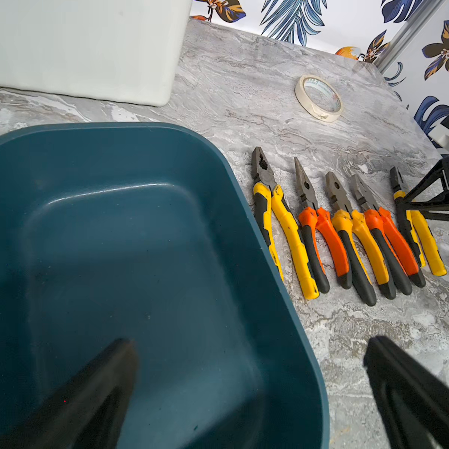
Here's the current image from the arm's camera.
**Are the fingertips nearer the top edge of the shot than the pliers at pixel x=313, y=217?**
No

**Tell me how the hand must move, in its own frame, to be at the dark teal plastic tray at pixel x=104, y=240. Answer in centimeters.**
Left: 11.8 cm / down: 2.1 cm / forward: 10.7 cm

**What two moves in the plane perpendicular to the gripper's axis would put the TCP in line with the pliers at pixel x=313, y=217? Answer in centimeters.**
Right: 7.0 cm / down: 4.7 cm

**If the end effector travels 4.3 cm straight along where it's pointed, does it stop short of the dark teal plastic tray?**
Yes

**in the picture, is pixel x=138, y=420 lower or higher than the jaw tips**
Lower

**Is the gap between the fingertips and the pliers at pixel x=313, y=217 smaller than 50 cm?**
Yes

